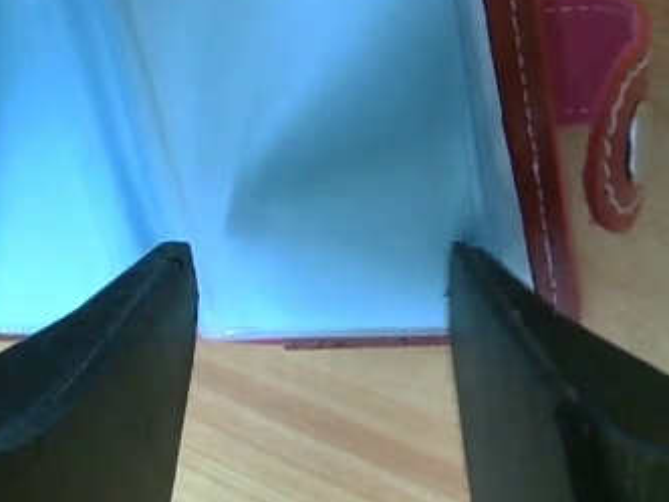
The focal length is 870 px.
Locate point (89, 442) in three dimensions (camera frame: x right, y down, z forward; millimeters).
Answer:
(-24, 18, 86)

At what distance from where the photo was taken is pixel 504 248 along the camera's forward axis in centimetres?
15.0

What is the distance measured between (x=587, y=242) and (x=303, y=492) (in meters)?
0.093

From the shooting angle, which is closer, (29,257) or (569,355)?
(569,355)

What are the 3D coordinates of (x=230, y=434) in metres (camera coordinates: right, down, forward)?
(-0.024, 0.041, 0.203)

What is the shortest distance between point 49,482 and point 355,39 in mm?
88

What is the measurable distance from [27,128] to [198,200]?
39 millimetres

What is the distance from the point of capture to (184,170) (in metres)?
0.161

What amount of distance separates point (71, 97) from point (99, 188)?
0.062 feet

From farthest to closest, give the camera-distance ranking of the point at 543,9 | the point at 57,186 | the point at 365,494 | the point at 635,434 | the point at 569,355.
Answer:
the point at 365,494 > the point at 57,186 > the point at 543,9 > the point at 569,355 > the point at 635,434

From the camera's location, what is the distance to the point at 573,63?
0.436 ft

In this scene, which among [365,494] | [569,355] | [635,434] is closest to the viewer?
[635,434]

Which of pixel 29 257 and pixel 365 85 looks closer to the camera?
pixel 365 85

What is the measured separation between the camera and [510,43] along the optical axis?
0.132m

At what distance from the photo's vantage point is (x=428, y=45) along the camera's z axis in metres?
0.135

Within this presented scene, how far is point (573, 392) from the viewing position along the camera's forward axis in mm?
85

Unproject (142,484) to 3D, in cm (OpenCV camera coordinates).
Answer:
(-2.4, 2.9, 11.0)

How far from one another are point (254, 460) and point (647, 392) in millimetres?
133

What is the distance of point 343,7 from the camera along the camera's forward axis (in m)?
0.136

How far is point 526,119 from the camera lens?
0.451 ft

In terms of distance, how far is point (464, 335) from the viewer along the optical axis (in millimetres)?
132

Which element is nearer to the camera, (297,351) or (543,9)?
(543,9)

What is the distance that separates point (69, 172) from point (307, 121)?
54 millimetres
